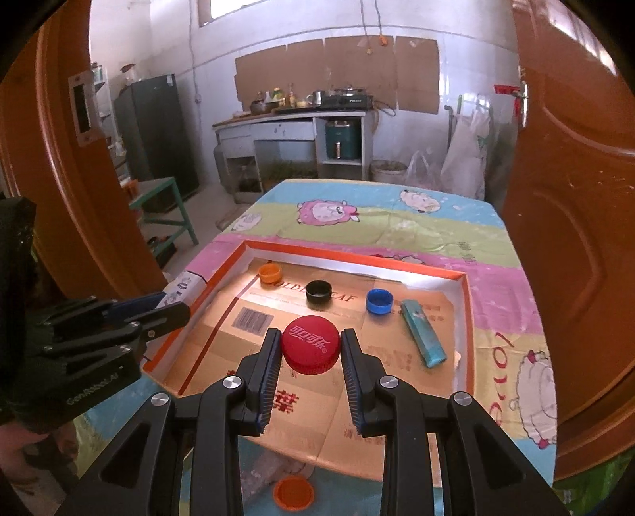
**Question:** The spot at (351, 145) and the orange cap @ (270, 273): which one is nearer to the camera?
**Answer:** the orange cap @ (270, 273)

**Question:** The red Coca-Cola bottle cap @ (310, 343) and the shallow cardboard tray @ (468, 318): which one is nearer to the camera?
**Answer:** the red Coca-Cola bottle cap

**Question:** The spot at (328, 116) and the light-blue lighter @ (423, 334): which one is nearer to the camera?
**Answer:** the light-blue lighter @ (423, 334)

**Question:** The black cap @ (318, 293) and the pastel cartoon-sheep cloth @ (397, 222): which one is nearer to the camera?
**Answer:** the black cap

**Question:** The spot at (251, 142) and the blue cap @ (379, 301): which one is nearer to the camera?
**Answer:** the blue cap @ (379, 301)

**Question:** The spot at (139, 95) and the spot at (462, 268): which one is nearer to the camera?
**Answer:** the spot at (462, 268)

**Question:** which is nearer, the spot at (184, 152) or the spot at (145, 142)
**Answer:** the spot at (145, 142)

